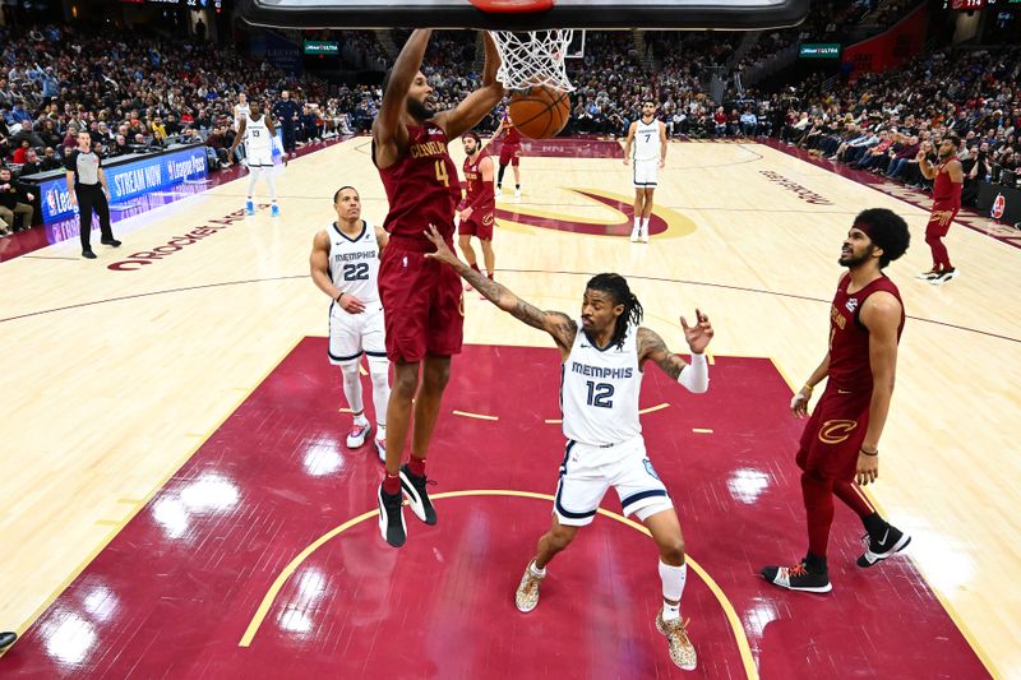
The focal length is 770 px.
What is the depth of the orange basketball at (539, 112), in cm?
384.2
